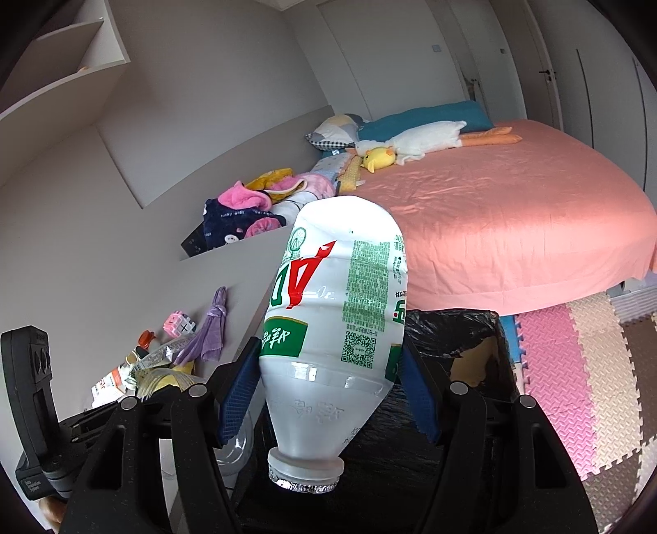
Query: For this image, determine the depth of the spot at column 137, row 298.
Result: 57 cm.
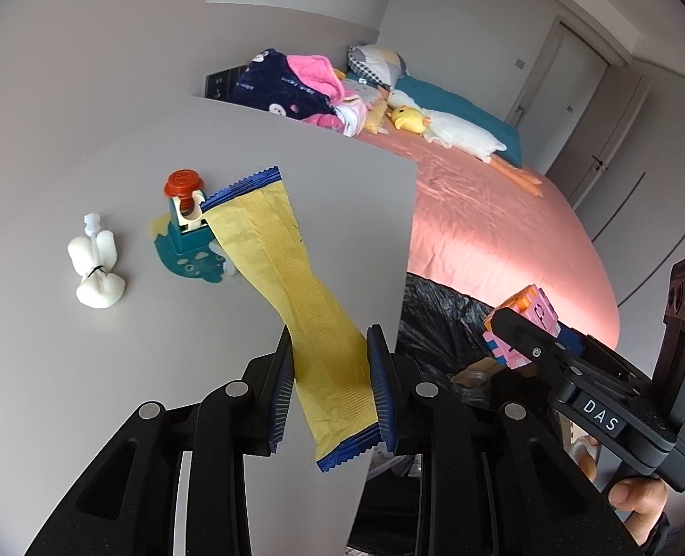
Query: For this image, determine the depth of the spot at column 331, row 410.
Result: 11 cm.
